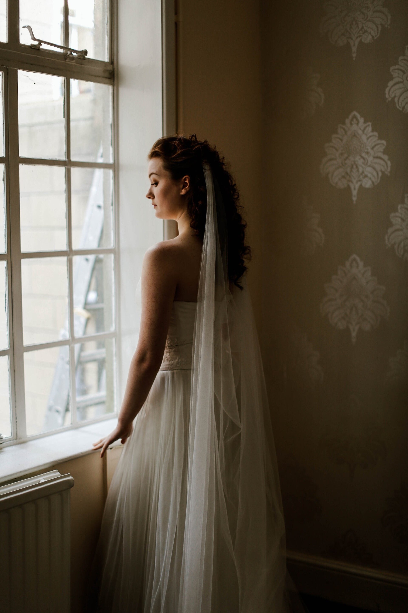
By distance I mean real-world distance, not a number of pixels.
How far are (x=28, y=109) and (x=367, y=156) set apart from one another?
1304 millimetres

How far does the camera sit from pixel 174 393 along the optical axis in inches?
63.2

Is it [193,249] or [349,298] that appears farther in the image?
[349,298]

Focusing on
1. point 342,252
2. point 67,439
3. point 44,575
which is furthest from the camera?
point 342,252

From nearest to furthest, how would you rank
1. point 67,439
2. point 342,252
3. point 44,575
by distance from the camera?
point 44,575 < point 67,439 < point 342,252

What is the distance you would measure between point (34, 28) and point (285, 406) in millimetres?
1783

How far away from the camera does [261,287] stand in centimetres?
228

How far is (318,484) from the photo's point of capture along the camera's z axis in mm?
2203

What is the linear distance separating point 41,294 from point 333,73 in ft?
4.83

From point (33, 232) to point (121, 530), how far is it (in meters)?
1.10

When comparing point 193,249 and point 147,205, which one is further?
point 147,205

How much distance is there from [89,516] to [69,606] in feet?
0.94

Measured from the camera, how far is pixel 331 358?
84.6 inches

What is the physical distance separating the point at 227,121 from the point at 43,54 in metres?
0.73

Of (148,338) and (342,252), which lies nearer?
(148,338)

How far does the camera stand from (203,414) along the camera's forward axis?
1.46 metres

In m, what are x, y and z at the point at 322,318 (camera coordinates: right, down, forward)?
(0.51, 0.05, 2.15)

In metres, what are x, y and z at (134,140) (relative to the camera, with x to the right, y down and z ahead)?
(-0.27, -0.63, 1.90)

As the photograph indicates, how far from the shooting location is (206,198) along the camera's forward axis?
155 cm

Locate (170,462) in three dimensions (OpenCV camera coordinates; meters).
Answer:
(-0.11, 0.49, 1.56)

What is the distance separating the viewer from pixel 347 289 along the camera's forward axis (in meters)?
2.09

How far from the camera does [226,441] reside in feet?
5.21

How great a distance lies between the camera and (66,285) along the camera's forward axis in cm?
196
